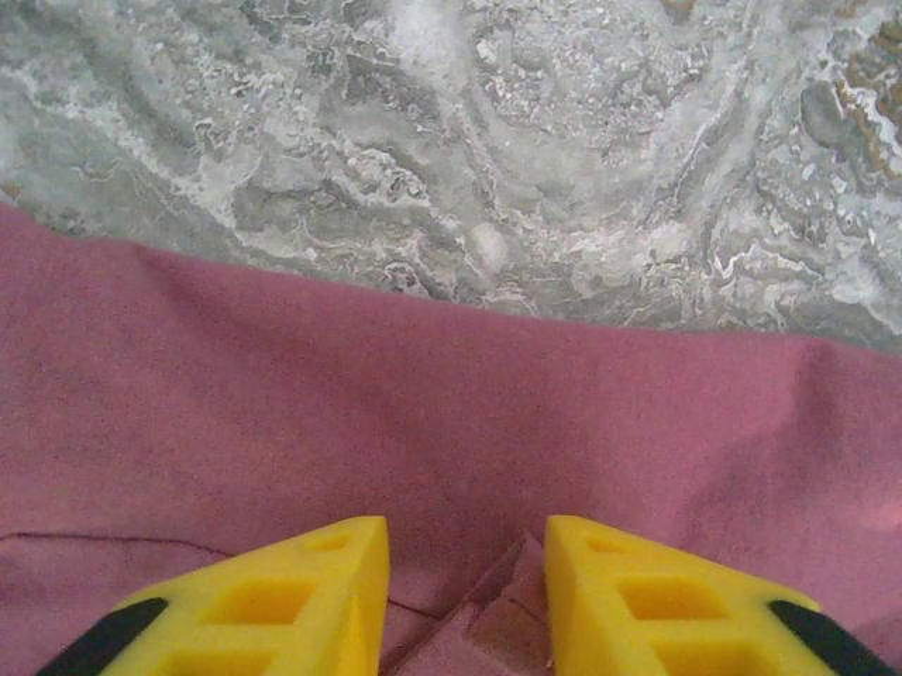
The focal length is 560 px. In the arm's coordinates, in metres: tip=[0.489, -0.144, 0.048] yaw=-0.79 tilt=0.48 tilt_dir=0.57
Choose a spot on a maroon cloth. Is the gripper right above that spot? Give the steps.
Maroon cloth: pixel (202, 411)
Where the gripper would land: (459, 527)
Gap right in the picture: about -0.047 m
Gap up in the picture: about 0.022 m
Picture right, in the arm's axes = (cos(yaw), sin(yaw)) = (cos(-0.79), sin(-0.79)) = (0.704, -0.710)
Picture up, in the arm's axes = (-sin(yaw), cos(yaw)) = (0.710, 0.704)
Move = gap right * picture right + gap up * picture up = -0.047 * (0.704, -0.710) + 0.022 * (0.710, 0.704) = (-0.017, 0.049) m
Goal = tip + move = (0.489, -0.144) + (-0.017, 0.049) = (0.472, -0.095) m
Length of the move = sqrt((-0.017)^2 + 0.049^2) = 0.052 m
Lined up (within 0.02 m)? 0.052 >= 0.02, so no
